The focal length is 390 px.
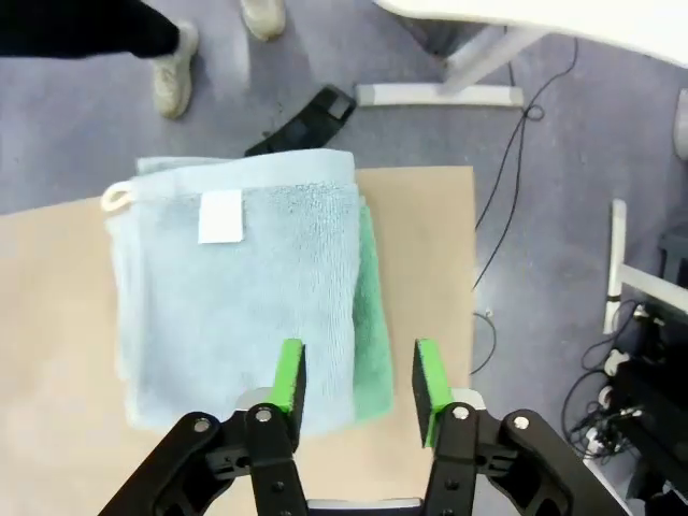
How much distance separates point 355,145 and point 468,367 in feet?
3.08

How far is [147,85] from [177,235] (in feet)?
3.65

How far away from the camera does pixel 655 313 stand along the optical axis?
1.17 meters

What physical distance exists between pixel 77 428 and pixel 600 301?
5.132 feet

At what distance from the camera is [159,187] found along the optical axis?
0.800 feet

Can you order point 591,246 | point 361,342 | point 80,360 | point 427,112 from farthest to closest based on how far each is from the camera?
point 591,246, point 427,112, point 80,360, point 361,342

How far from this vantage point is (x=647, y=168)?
115.0 cm

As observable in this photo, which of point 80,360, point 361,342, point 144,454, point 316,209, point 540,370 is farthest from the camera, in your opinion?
point 540,370

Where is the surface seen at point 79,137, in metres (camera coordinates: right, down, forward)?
(-0.925, -0.446, 1.073)

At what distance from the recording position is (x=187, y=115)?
1076 millimetres

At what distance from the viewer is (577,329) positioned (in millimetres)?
1276

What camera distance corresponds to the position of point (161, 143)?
1092 millimetres

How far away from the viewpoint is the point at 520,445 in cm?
8.6

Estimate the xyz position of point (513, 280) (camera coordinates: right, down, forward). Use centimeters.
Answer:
(56.7, 4.9, 123.3)

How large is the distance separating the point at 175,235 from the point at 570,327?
1423 mm

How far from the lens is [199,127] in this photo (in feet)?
3.56

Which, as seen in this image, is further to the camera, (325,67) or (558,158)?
(558,158)

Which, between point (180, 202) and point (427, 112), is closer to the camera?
point (180, 202)

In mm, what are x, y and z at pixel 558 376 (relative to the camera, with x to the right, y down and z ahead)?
(829, 434, 1317)

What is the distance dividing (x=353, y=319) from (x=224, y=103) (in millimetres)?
1040

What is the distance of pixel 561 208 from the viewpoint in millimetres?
1183

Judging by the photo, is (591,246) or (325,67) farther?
(591,246)

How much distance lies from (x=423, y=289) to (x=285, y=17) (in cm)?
110.0
